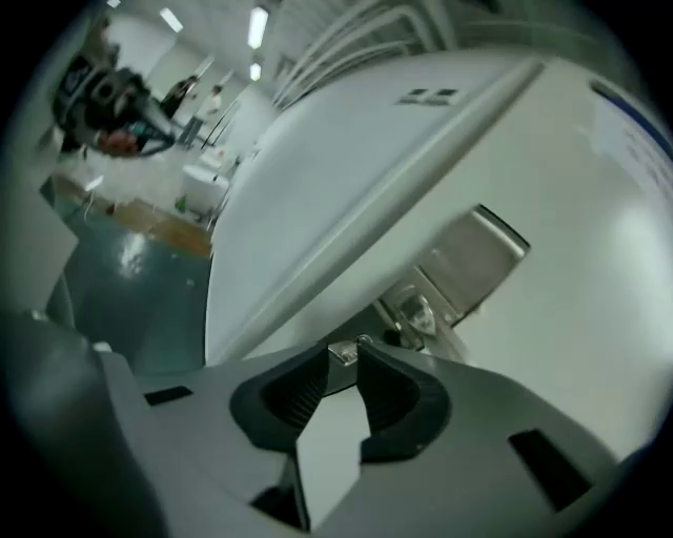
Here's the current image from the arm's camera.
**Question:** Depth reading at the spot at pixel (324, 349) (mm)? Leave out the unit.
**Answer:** 95

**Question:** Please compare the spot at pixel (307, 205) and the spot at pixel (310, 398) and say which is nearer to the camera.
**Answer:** spot at pixel (310, 398)

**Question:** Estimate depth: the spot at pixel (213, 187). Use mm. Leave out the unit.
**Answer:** 1901

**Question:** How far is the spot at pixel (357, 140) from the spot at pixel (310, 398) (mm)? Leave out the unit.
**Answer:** 633

